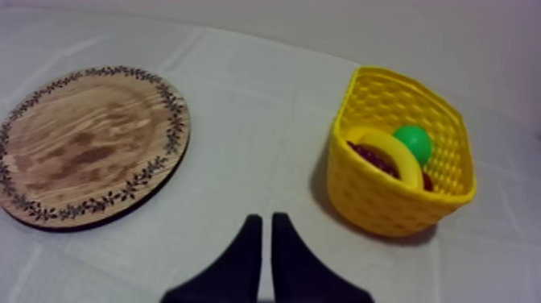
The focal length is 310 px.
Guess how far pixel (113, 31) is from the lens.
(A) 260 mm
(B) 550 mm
B

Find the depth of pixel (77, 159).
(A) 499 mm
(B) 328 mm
B

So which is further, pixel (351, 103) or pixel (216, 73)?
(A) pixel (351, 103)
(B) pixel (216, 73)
B

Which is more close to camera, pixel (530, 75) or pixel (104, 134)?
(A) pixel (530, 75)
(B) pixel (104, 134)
B

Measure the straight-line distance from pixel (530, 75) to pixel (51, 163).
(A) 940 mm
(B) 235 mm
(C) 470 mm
A

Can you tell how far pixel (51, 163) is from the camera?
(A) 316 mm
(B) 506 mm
A

